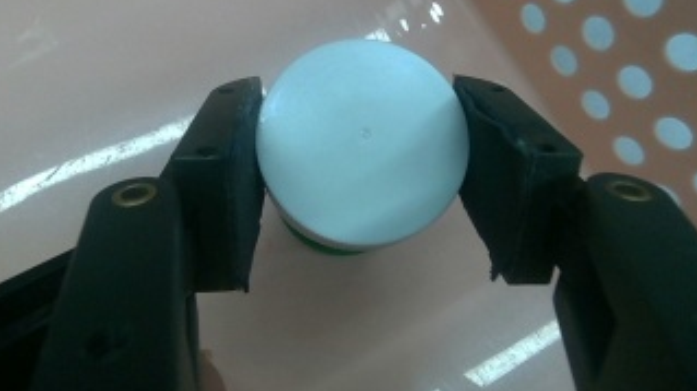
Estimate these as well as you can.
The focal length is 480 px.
I need the width of the round white-capped container. I need it in cm. Leave out the unit.

3.8

Compare the depth of the round white-capped container and the basket; which is closer to the camera?

round white-capped container

